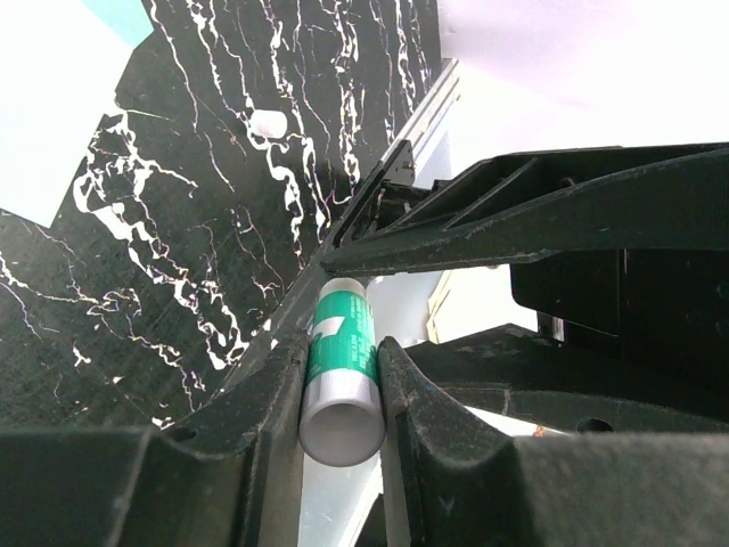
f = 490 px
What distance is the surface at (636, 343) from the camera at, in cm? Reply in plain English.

From the lens, the surface at (636, 343) is about 15.7 centimetres away.

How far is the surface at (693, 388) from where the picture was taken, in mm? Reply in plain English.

The surface at (693, 388) sits 140 millimetres from the camera.

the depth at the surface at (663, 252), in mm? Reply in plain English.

The camera sees the surface at (663, 252) at a depth of 143 millimetres.

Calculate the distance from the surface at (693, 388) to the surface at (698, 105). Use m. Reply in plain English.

As the crow flies, the surface at (693, 388) to the surface at (698, 105) is 0.662 metres.

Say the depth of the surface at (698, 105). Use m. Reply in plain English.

The surface at (698, 105) has a depth from the camera of 0.648 metres.

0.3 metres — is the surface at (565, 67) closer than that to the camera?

no

